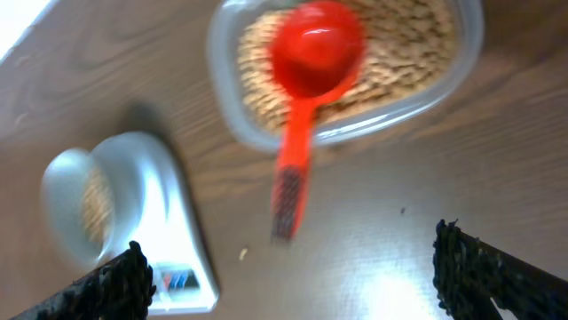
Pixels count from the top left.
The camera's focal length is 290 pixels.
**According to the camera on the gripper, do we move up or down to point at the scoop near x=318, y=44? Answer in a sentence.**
Camera frame says up.

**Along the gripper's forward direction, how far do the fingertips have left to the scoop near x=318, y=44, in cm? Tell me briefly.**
13.5 cm along the approach axis.

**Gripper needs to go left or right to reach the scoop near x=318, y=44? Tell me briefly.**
Hmm, right.

